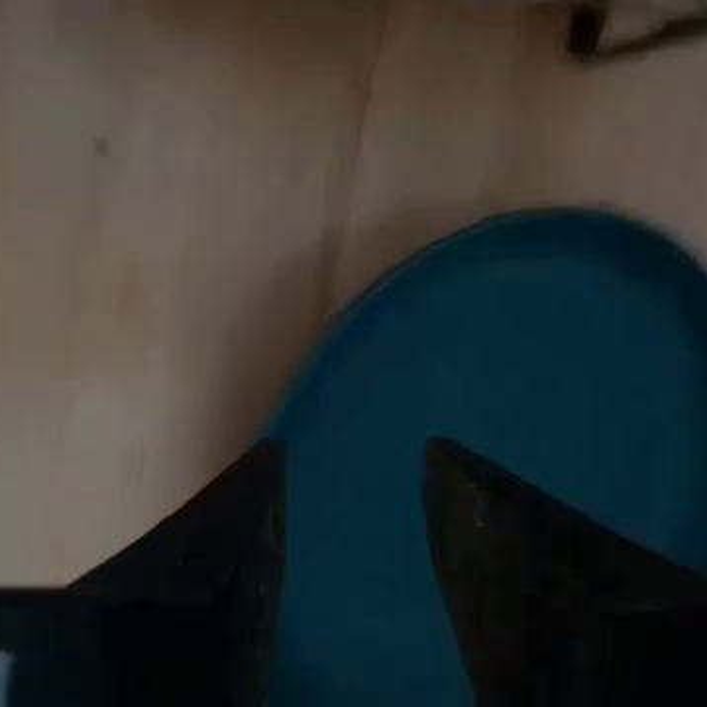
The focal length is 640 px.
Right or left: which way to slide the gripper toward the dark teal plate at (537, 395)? Right
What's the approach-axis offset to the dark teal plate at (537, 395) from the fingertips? Roughly 10.4 centimeters
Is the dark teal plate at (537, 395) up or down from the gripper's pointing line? Down
